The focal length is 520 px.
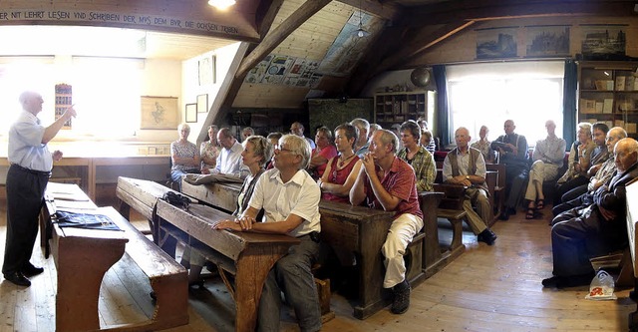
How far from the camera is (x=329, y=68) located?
9805 millimetres

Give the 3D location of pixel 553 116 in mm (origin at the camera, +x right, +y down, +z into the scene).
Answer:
(4162, -884, 9172)

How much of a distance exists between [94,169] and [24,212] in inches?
146

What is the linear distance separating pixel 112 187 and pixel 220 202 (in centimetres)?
490

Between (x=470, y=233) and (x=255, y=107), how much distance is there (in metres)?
5.00

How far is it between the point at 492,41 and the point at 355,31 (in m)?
2.58

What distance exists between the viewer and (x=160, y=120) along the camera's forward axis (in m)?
9.01

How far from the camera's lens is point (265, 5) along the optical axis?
674 cm

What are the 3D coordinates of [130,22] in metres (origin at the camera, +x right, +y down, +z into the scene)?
(-2.20, -1.67, 6.02)

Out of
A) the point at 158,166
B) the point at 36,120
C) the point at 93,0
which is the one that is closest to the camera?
the point at 36,120

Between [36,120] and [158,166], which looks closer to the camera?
[36,120]

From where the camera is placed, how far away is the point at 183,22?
6.30 meters

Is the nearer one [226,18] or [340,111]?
[226,18]

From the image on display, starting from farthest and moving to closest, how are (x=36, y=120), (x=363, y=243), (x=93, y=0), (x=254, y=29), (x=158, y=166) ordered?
(x=158, y=166) > (x=254, y=29) > (x=93, y=0) > (x=36, y=120) > (x=363, y=243)

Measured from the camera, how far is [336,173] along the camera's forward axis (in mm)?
4238

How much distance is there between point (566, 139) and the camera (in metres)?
8.77

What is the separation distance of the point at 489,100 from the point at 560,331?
23.6ft

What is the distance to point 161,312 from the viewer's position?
315cm

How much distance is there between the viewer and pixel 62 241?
2873 millimetres

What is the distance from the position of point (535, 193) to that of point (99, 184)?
6713 mm

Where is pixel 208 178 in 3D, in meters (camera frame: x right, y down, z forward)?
(-0.98, 0.12, 4.61)

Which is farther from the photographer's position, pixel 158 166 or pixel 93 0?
pixel 158 166

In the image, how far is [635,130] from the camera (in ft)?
27.5
